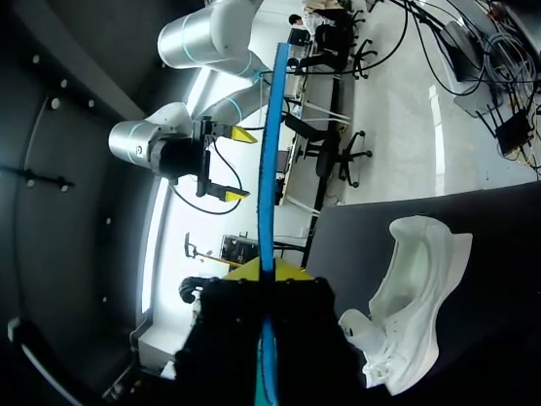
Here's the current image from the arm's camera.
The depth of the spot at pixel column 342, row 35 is 2.054 m.
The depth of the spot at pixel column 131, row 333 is 2.659 m.
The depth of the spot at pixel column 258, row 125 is 3.290 m.
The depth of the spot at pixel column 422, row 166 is 1.130 m.
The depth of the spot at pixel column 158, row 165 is 0.278 m.
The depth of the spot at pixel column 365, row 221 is 0.494 m.
